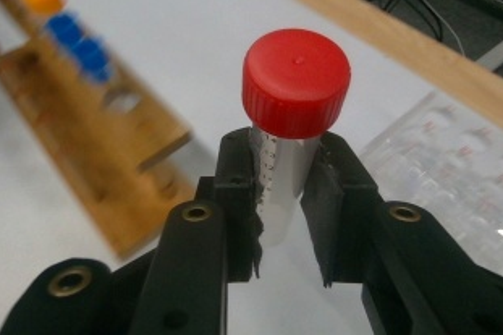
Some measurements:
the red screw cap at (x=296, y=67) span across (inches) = 0.7
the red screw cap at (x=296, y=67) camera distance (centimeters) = 6.1
